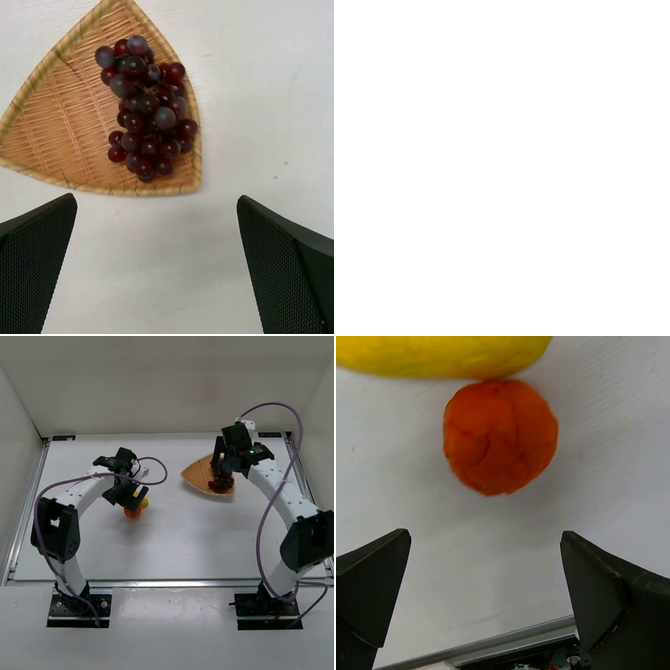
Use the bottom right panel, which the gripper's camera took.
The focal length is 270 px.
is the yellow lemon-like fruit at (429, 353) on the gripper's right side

no

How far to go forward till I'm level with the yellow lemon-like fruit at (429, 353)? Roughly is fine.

2 inches

